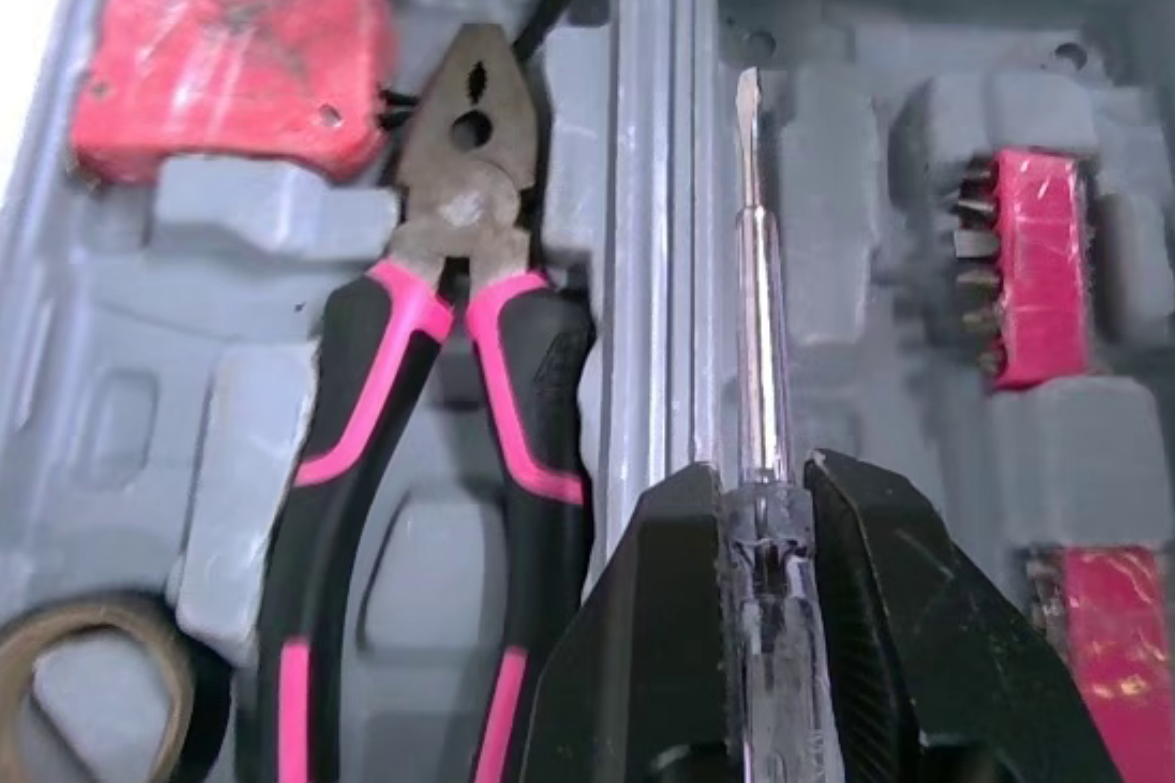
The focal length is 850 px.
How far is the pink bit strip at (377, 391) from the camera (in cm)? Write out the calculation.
Physical size: about 3.5 cm
Opposite edges: (352, 464), (418, 278)
Apparent size = sqrt((418 - 352)^2 + (464 - 278)^2) = 197 px
Depth = focal length * physical size / apparent size = 850 * 3.5 / 197 = 15.1 cm
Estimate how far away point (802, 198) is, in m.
0.165
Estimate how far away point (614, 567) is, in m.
0.075
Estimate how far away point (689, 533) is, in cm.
7.9
